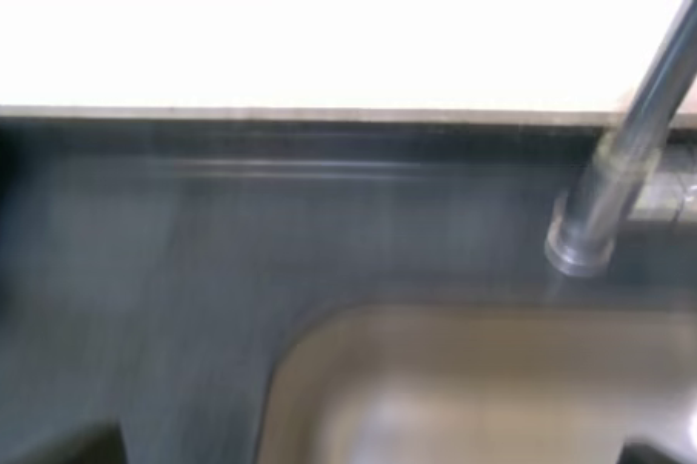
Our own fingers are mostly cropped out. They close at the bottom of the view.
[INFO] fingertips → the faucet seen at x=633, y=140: 27.4 cm
